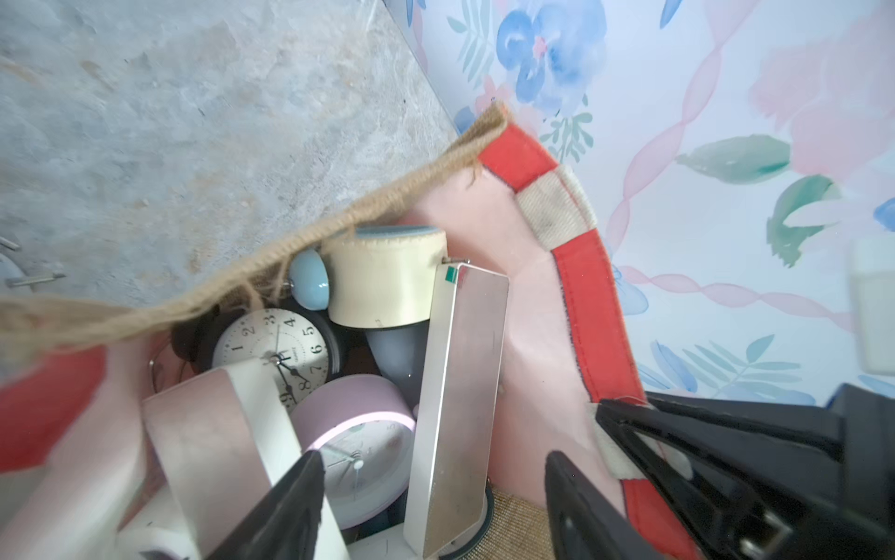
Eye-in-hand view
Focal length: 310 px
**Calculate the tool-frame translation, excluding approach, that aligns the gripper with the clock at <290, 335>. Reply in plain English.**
The sideways and vertical offset from the gripper's axis to the clock at <290, 335> is 10.1 centimeters to the left and 3.5 centimeters down.

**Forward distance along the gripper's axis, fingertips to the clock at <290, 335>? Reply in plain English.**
The forward offset of the clock at <290, 335> from the gripper's fingertips along the gripper's pointing direction is 11.1 centimeters.

